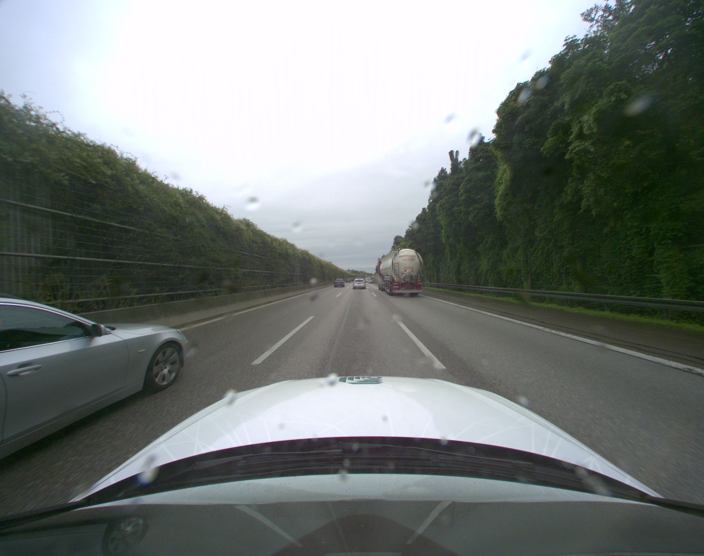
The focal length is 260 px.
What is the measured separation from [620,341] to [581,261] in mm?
8747

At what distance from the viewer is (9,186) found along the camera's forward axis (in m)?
5.28

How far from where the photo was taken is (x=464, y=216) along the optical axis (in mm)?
21741

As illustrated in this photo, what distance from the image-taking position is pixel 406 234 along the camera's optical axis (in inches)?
1614

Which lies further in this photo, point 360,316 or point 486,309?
point 486,309

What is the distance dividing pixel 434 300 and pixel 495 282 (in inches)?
283

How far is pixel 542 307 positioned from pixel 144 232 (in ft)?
53.0

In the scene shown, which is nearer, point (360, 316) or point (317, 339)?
point (317, 339)

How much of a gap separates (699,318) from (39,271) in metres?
18.4

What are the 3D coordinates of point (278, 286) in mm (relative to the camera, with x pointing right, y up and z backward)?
(-6017, -786, -20213)

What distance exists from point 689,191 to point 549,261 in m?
6.96

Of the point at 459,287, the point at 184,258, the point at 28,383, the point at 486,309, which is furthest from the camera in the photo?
the point at 459,287

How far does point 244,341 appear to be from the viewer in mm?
6386

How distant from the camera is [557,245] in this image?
14044 millimetres

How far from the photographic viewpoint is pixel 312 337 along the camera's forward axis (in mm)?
6893

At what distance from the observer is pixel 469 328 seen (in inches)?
303

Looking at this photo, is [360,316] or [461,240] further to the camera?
[461,240]

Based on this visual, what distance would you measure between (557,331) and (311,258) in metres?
30.2

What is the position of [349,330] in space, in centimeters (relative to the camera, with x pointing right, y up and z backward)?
(-21, -155, -770)

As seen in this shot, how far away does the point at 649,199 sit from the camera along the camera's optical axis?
31.1 ft

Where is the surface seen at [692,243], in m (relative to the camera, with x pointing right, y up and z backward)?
(11.84, 1.16, -9.29)

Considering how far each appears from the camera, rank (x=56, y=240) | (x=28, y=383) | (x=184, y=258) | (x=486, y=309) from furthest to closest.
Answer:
(x=486, y=309), (x=184, y=258), (x=56, y=240), (x=28, y=383)

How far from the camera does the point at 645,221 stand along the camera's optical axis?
31.5 ft
